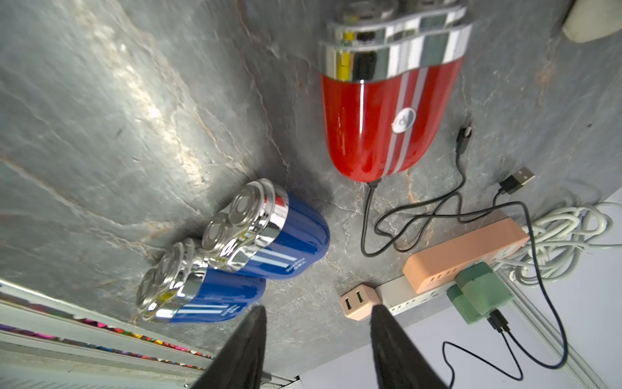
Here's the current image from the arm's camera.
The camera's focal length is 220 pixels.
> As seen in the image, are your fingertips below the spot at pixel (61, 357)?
No
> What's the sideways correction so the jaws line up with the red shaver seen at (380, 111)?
Right by 25 mm
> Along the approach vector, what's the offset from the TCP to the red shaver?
About 24 mm
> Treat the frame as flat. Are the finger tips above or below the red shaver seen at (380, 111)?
Below
